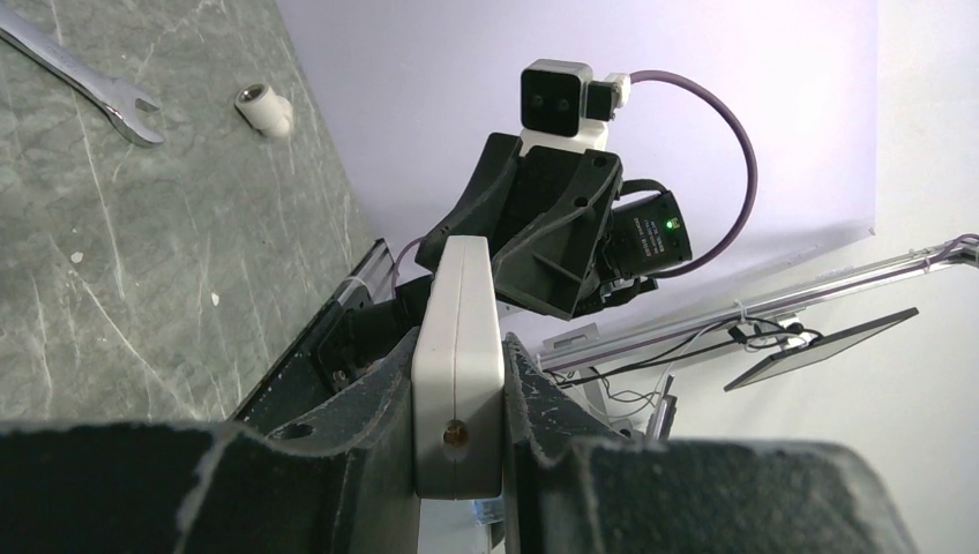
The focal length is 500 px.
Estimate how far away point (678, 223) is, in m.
0.353
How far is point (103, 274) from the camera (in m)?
0.279
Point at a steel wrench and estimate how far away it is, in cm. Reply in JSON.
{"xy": [113, 92], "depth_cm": 32.0}
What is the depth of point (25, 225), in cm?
24.5
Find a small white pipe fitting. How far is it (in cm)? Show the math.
Position in the image: (263, 106)
Opposite edges: (252, 126), (277, 96)
Size in the image = sqrt((277 - 252)^2 + (126 - 96)^2) = 39 px
Real size: about 4.0 cm
Distance = focal length * real size / size in the image = 500 * 4.0 / 39 = 51.3 cm
